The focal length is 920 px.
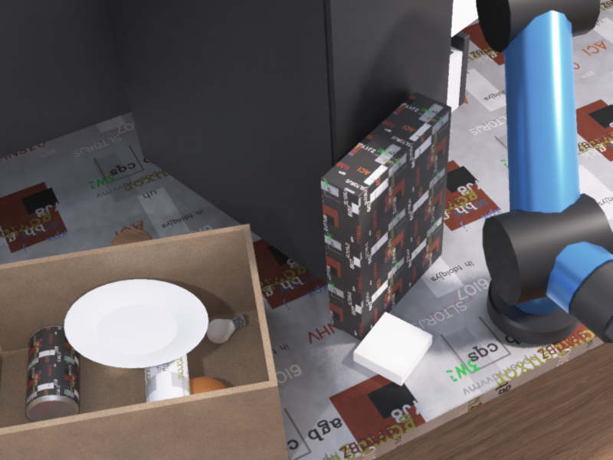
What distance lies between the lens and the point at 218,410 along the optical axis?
3.457ft

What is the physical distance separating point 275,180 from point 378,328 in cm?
25.2

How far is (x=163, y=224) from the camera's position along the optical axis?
1.467 meters

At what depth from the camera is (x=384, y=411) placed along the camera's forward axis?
1204 mm

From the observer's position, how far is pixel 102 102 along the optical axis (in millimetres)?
1628

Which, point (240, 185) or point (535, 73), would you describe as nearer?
point (535, 73)

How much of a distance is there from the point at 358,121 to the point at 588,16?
0.969 feet

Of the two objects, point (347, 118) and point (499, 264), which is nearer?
point (499, 264)

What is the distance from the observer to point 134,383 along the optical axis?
1.254 m

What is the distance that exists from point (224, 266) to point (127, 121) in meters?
0.510

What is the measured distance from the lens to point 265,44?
1.121 metres

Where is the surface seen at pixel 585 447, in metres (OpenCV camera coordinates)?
(0.568, 0.443, 1.878)

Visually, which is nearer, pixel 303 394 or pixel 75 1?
pixel 303 394

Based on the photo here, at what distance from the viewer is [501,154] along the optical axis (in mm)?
1531

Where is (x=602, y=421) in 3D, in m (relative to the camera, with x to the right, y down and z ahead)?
(0.616, 0.398, 1.917)

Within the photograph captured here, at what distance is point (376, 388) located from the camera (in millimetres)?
1229

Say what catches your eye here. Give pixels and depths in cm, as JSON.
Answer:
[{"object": "bulb", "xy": [224, 329], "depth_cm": 127.2}, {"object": "can", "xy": [52, 376], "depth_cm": 119.1}, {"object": "box", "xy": [392, 348], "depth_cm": 124.6}, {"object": "plate", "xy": [136, 323], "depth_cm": 116.0}]

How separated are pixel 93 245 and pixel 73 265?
0.788 feet
